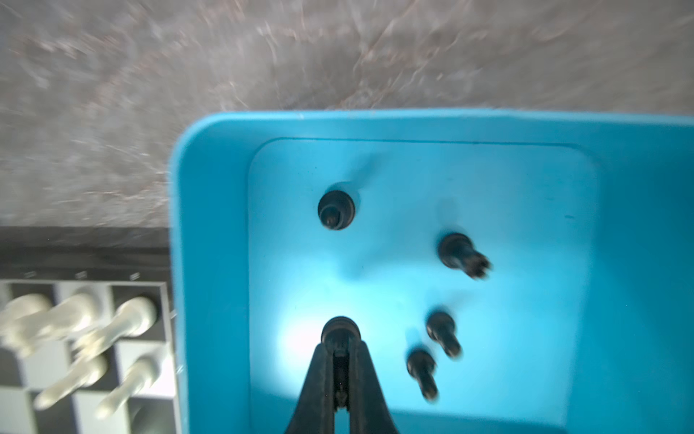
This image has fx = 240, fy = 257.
I want to know how far point 552,417 is from the camera. Roughly is fine.
=> 5 inches.
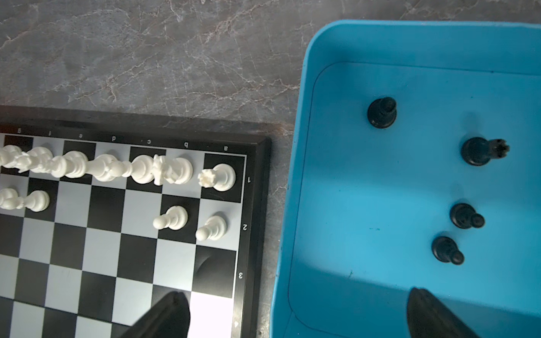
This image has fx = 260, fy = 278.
I want to know how far point 17,233 is from the camera. Roughly is fine.
=> 9 inches.
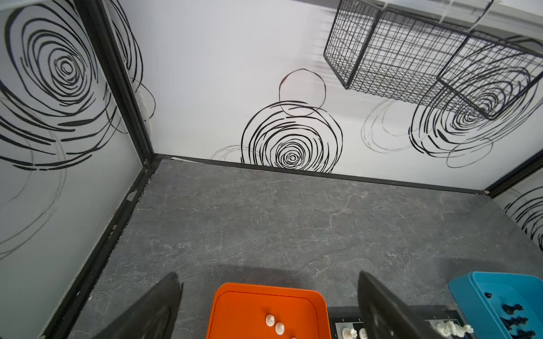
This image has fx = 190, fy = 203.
I want to know how far point 402,132 is from the camera. Roughly is fine.
=> 22 inches.
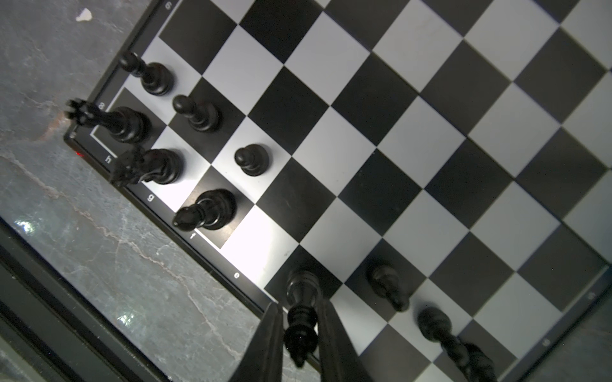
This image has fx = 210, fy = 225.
I want to know how far point 446,358 is from the camera. Roughly is fine.
=> 5 inches.
